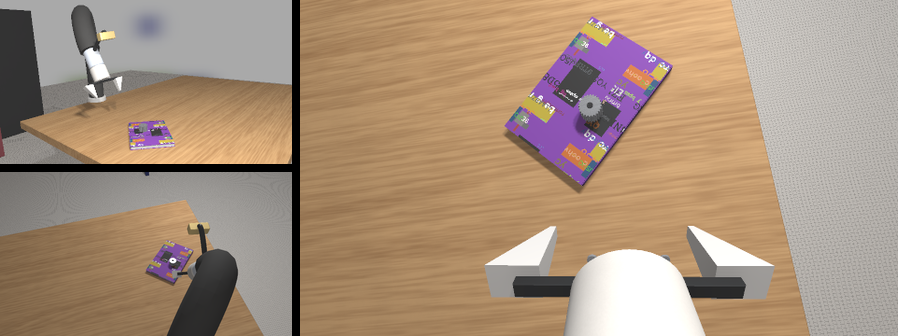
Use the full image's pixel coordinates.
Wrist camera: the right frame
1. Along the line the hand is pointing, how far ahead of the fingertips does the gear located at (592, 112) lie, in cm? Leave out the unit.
13.3
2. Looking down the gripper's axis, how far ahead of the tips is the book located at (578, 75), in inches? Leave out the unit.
7.0
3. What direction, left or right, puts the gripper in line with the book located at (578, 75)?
left
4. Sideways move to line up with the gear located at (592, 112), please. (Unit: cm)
left: 2.6
